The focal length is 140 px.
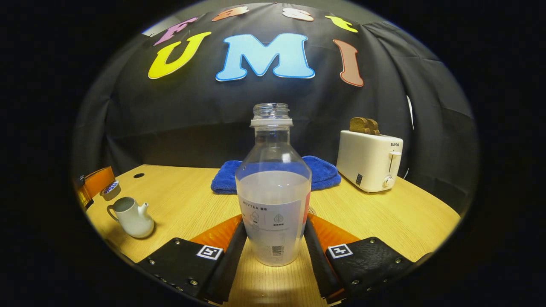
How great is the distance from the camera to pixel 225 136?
17.81 inches

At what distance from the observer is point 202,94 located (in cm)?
39.7

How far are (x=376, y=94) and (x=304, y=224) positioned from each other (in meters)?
0.712

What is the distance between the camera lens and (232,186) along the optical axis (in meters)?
0.307

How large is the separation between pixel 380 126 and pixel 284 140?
660 mm

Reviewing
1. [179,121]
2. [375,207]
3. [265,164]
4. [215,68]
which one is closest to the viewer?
[265,164]

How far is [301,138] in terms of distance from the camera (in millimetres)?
477

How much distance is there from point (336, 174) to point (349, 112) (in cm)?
31.3

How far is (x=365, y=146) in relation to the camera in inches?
11.30

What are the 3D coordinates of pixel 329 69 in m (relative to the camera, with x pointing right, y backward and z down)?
(0.225, -0.404, -0.408)

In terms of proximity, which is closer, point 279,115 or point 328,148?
point 279,115

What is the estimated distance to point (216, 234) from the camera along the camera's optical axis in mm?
90

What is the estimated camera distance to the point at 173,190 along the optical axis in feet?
0.979

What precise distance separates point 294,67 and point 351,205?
1.752 ft

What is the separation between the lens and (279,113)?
0.318 feet

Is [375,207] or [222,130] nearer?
[375,207]

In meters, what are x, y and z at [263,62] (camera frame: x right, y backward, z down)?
(-0.039, -0.382, -0.399)

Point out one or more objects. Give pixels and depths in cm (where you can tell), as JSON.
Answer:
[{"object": "teapot", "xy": [133, 216]}, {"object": "lid", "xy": [111, 189]}, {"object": "water bottle", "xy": [273, 201]}, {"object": "table", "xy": [384, 217]}, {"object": "toaster", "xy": [370, 160], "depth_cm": 26.7}]
